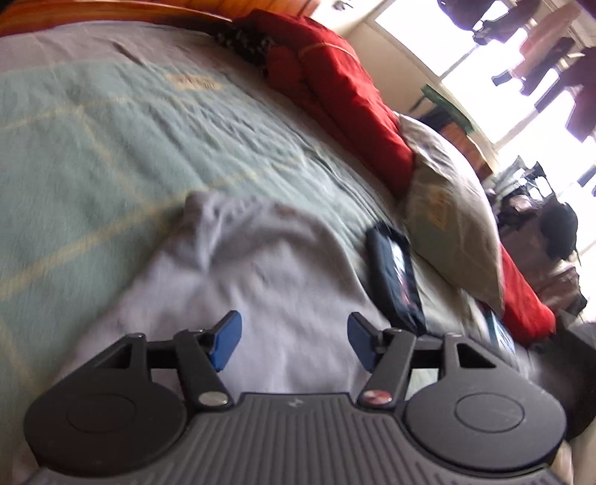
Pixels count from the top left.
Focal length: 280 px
Input: Is the distance from the camera to pixel (294, 388) greater than the distance to pixel (335, 192)?
Output: No.
Input: Is the distance from the camera to the pale pillow located at (451, 209) greater than the distance to pixel (529, 302)?
Output: No.
Input: Is the distance from the camera to pixel (390, 129) greater than the distance to pixel (176, 239)?
Output: Yes.
Input: Is the distance from the camera to pixel (379, 72) greater than the distance to pixel (497, 310)?
Output: Yes.
